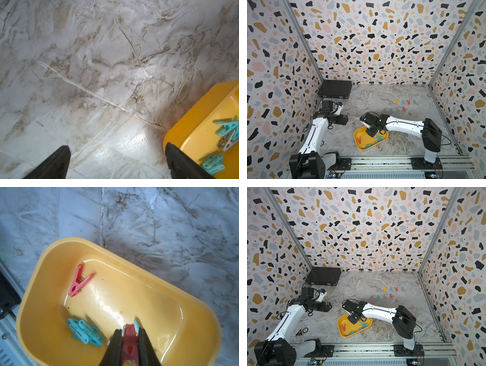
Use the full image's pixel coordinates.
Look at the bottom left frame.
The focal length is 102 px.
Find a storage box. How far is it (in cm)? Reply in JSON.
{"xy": [35, 312], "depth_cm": 14.6}
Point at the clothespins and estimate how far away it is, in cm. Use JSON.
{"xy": [78, 284], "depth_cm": 17.7}
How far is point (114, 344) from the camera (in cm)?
7.3
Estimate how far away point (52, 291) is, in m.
0.164
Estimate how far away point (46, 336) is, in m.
0.157
